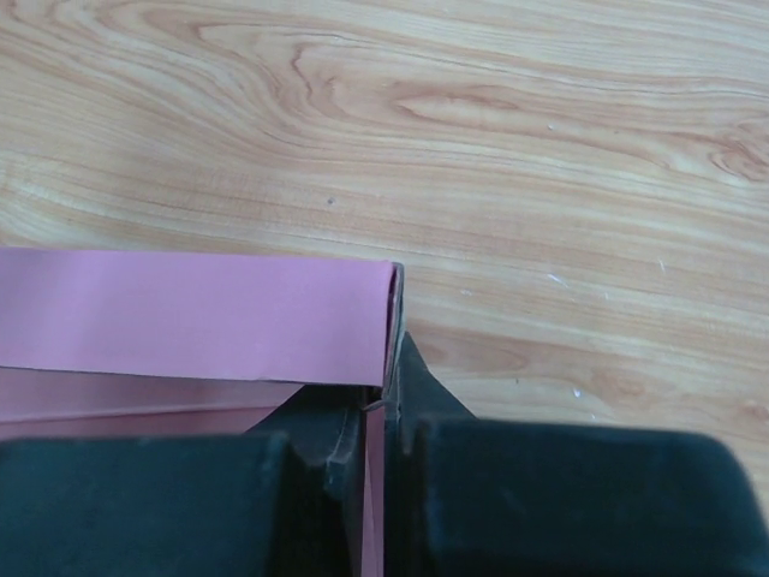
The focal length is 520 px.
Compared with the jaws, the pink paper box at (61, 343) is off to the left.
